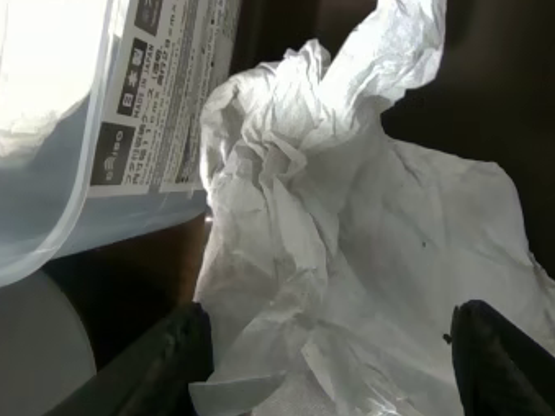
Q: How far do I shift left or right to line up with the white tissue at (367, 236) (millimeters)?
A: 10 millimetres right
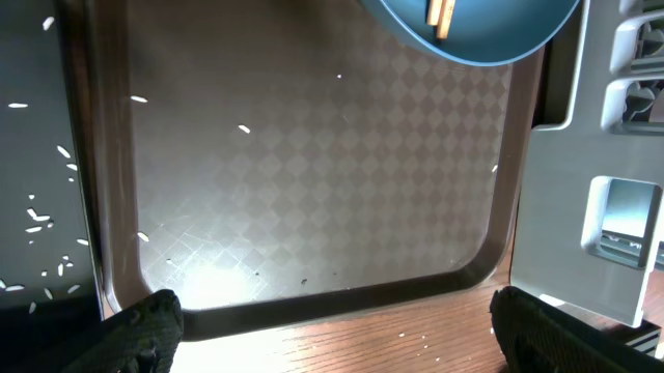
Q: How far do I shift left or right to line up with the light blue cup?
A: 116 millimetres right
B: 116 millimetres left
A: A
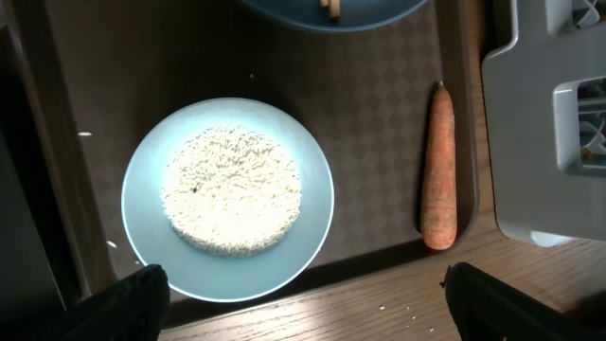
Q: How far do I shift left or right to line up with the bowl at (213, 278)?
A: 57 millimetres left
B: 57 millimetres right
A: A
